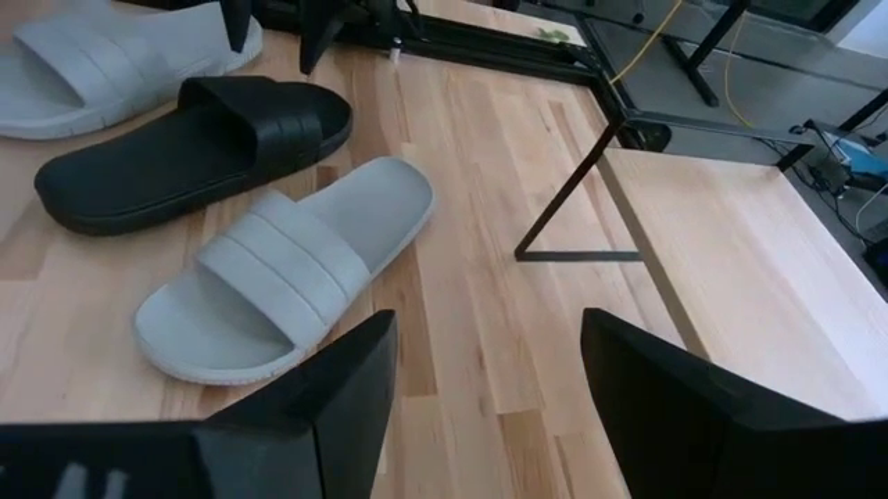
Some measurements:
Measured sideways from the fingers, the position of the wide strap at [279, 257] is 12.6 centimetres left.
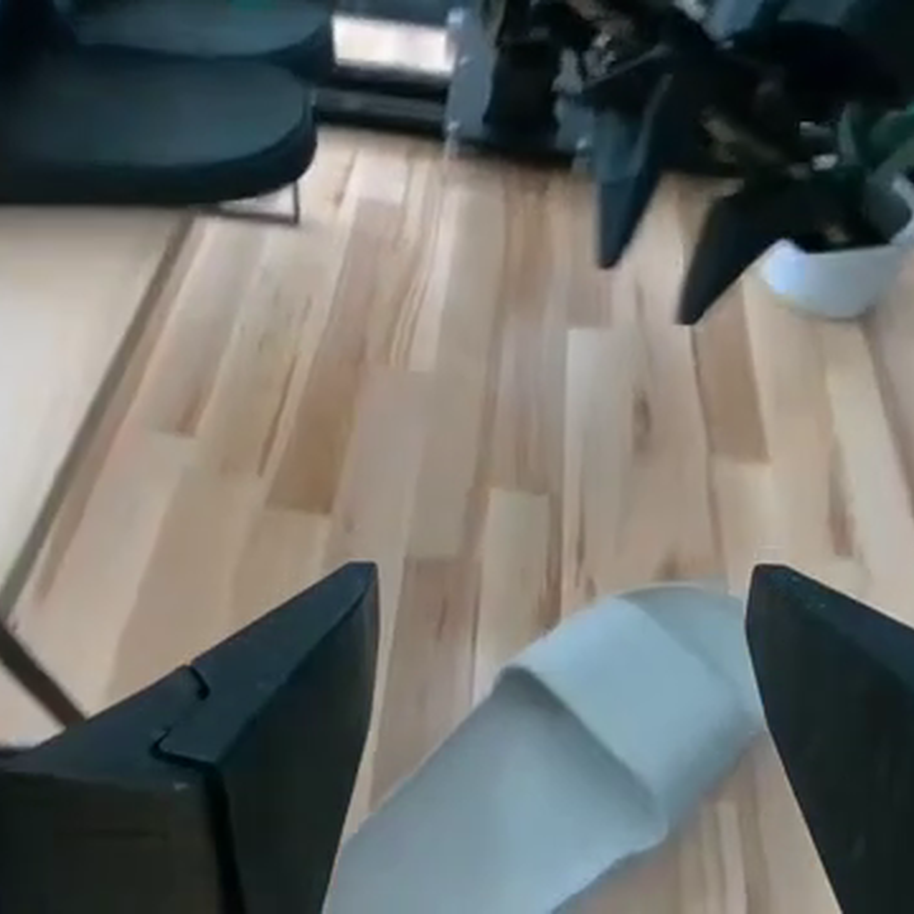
Measured sideways from the fingers, the position of the pale slide at [610, 732] is 3.3 centimetres right.
